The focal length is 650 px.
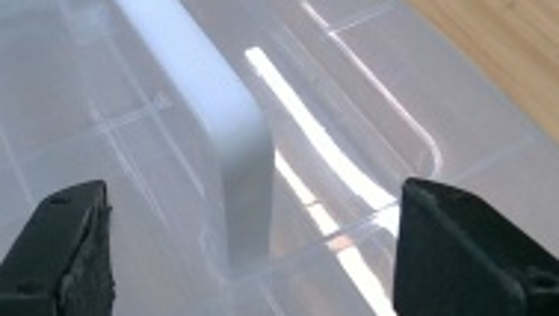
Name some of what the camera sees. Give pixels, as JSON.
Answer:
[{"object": "handle", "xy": [167, 36]}, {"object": "lid", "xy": [22, 95]}]

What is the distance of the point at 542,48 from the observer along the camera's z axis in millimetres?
468

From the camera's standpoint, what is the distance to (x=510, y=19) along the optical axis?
48.6 centimetres

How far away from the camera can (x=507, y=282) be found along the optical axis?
0.247 feet

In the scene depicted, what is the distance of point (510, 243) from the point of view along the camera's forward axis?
0.274 feet

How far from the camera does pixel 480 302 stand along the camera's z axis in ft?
0.263
